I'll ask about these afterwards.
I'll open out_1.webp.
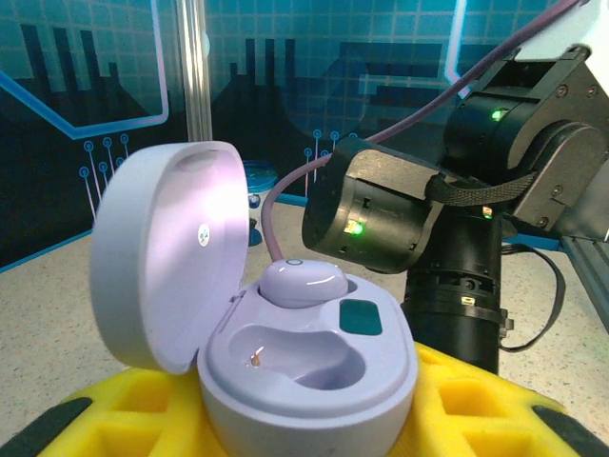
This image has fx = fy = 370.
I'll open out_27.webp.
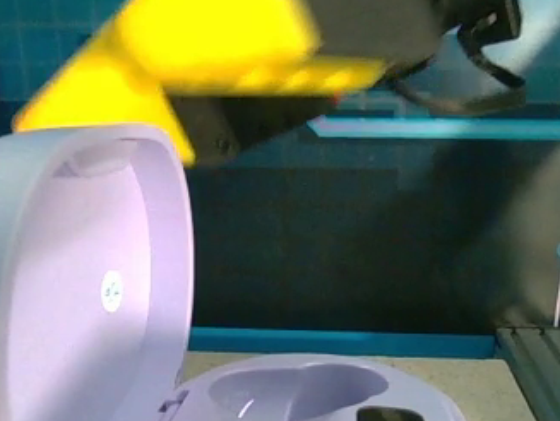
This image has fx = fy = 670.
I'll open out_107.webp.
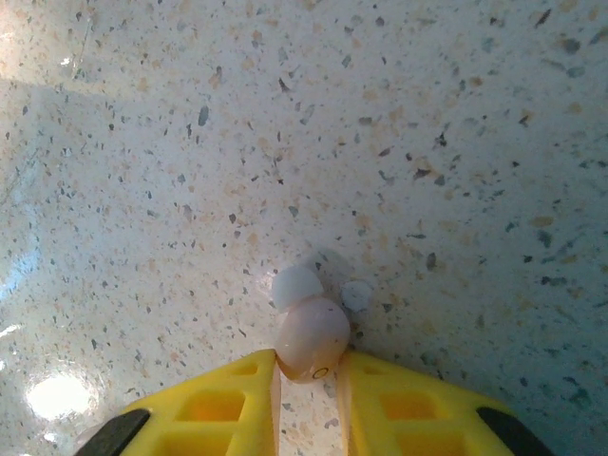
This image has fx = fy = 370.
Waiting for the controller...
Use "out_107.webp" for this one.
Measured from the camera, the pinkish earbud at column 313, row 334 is 8.4 cm away.
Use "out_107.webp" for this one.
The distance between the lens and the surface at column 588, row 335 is 6.8 cm.
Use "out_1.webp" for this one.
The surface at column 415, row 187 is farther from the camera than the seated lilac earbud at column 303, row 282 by 12.0 cm.
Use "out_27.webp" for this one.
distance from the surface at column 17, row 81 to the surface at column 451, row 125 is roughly 42.5 cm
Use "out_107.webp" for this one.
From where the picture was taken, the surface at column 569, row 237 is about 6.7 cm away.
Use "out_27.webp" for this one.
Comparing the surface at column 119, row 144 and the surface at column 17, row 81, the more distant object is the surface at column 17, row 81.
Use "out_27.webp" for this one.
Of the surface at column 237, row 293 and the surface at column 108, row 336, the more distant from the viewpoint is the surface at column 237, row 293.
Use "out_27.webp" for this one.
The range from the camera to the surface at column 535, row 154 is 64.5 cm.
